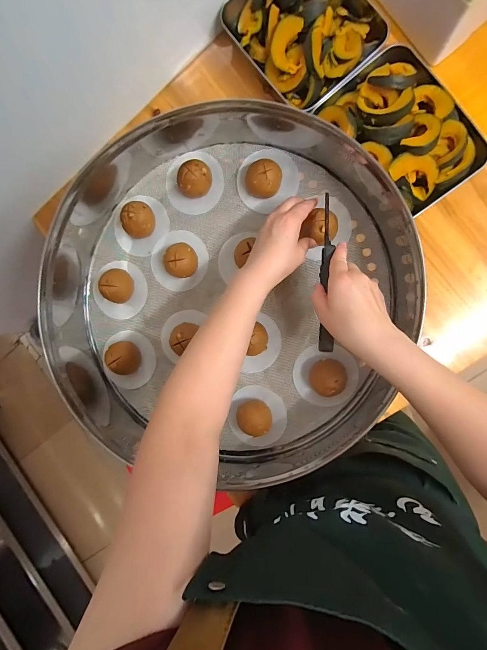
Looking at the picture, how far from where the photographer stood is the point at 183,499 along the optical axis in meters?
0.26

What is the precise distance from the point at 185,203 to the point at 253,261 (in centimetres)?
19.8

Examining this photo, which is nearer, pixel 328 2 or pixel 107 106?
pixel 328 2

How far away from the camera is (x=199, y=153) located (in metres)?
0.49

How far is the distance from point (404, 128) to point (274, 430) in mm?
510

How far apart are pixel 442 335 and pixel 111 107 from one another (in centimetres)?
96.6

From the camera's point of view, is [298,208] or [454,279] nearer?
[298,208]

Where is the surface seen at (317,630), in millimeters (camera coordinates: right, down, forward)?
(44, 183, 184)

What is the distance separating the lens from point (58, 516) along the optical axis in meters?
1.94

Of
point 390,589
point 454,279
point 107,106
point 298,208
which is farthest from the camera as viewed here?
point 107,106

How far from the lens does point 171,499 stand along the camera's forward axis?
0.26 metres

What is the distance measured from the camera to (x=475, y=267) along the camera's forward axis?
21.44 inches

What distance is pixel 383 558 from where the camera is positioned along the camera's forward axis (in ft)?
0.75

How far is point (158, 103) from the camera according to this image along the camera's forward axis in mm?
612

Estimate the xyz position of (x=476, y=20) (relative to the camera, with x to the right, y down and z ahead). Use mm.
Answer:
(493, -643, 653)

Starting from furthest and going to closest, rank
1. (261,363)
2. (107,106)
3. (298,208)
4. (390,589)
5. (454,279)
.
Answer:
1. (107,106)
2. (454,279)
3. (261,363)
4. (298,208)
5. (390,589)

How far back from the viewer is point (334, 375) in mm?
441

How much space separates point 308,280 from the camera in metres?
0.48

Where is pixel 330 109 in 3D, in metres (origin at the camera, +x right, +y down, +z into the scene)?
(0.142, -0.350, 0.502)

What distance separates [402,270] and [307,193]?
18.2 centimetres

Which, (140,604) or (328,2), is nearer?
(140,604)

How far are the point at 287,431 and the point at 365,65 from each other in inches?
24.37

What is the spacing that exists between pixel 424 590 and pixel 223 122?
1.963 ft
